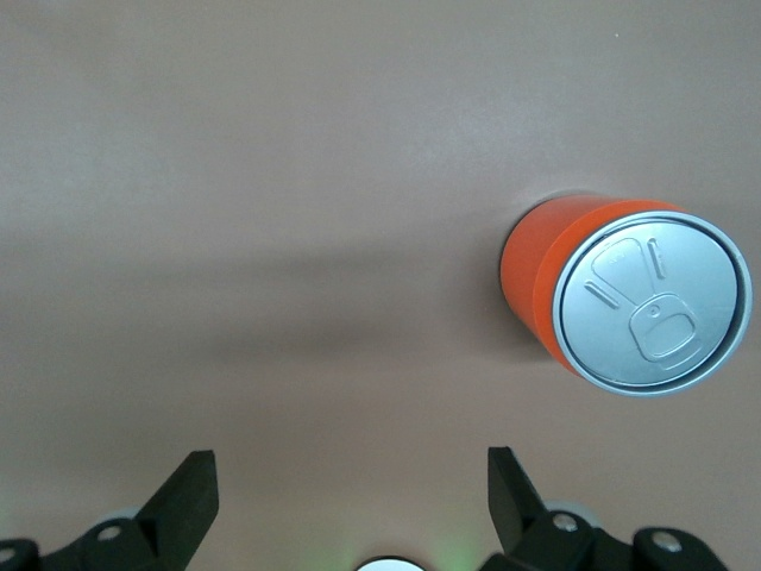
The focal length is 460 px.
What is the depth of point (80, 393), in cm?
67.3
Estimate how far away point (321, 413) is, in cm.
65.6
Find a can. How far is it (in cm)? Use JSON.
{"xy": [633, 290], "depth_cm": 38.7}
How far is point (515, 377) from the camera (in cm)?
62.6
